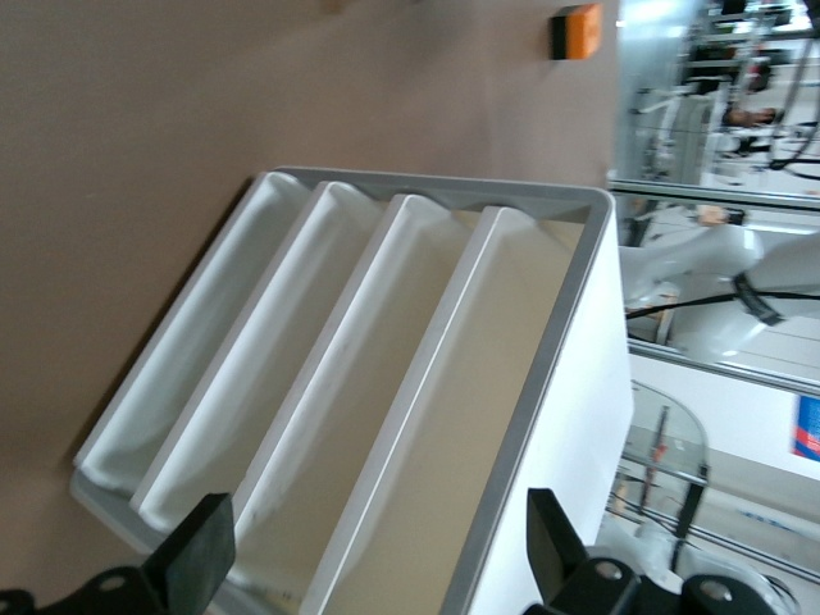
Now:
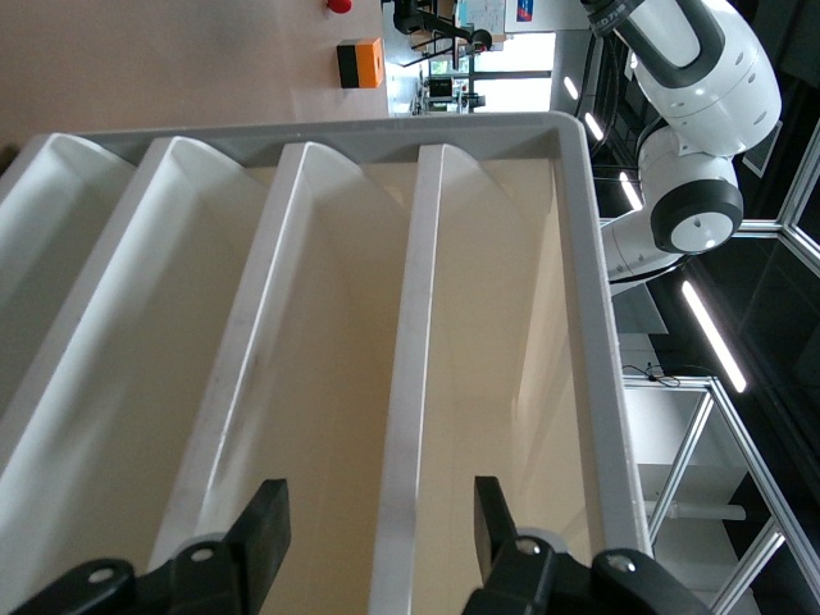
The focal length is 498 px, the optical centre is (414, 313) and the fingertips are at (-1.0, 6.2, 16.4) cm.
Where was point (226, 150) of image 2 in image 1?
[364, 189]
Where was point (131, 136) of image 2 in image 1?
[315, 173]
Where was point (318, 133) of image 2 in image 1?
[420, 187]
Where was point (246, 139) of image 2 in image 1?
[376, 185]
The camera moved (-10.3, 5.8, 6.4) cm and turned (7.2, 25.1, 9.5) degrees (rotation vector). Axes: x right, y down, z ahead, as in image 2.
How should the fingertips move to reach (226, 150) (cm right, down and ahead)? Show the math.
In image 1: (364, 189)
Lens distortion: small
Without the rotation = (364, 189) rotated by (-7.2, -25.1, -9.5) degrees = (103, 271)
Shift in x = 103 − 226 = -123 px
Pixels from centre = 103 − 414 = -311 px
Depth = (focal length × move right − pixels from centre × move ahead) ÷ shift = (498 × (-10.3) − (-311) × 6.4) ÷ (-123) = (-5129.4 − (-1990.4)) ÷ (-123) = -3139 ÷ (-123) = 25.5 cm
Right of the camera = (x − centre x) × depth ÷ focal length = (226 − 414) × 25.5 ÷ 498 = -9.6 cm
Down from the camera = (y − centre y) × depth ÷ focal length = (150 − 313) × 25.5 ÷ 498 = -8.3 cm
From the fingertips = (right, down, depth) − fingertips = (-9.6, -8.3, 25.5) − (-1.0, 6.2, 16.4) = (-8.6, -14.5, 9.1) cm
Would the fingertips close on that exact spot? no
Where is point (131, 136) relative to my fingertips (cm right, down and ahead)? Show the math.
In image 1: (315, 173)
Lens distortion: small
Without the rotation = (315, 173) rotated by (-7.2, -25.1, -9.5) degrees = (33, 258)
Shift in y = 258 − 136 = 122 px
Pixels from centre = 258 − 313 = -55 px
Depth = (focal length × move down − pixels from centre × move ahead) ÷ shift = (498 × 5.8 − (-55) × 6.4) ÷ 122 = (2888.4 − (-352)) ÷ 122 = 3240.4 ÷ 122 = 26.6 cm
Right of the camera ≈ -15.3 cm
Down from the camera ≈ -9.6 cm
From the fingertips = (right, down, depth) − fingertips = (-15.3, -9.6, 26.6) − (-1.0, 6.2, 16.4) = (-14.3, -15.8, 10.2) cm
Would the fingertips close on that exact spot? no
